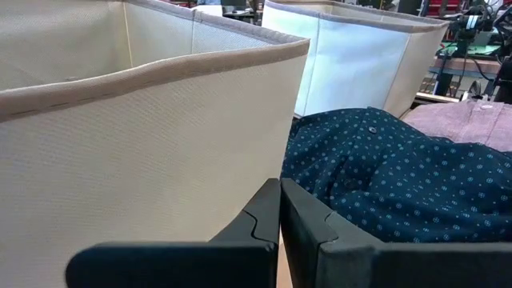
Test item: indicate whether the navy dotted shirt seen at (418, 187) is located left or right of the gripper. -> Should be right.
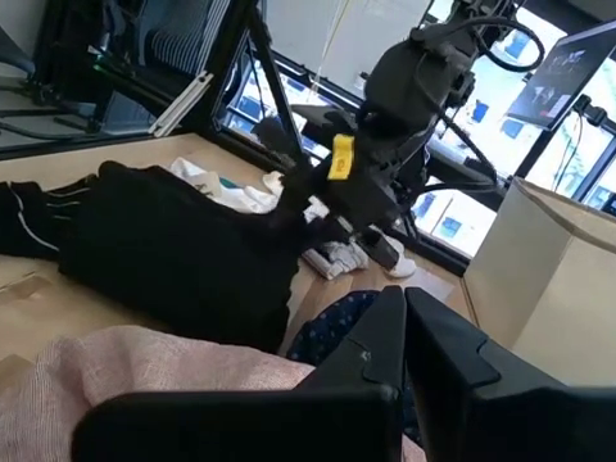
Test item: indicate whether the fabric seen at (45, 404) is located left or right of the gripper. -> Should be left.
